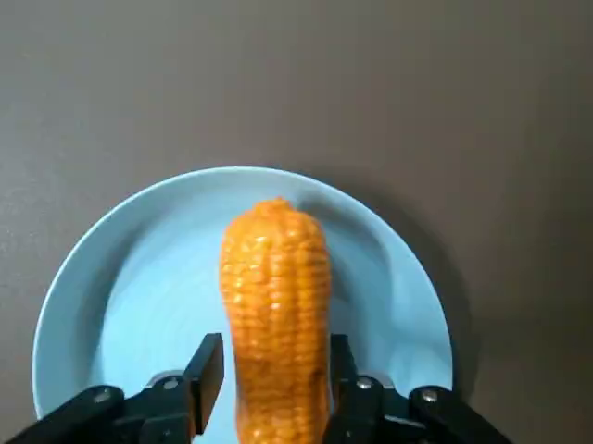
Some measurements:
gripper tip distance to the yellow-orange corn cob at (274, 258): 0.052 m
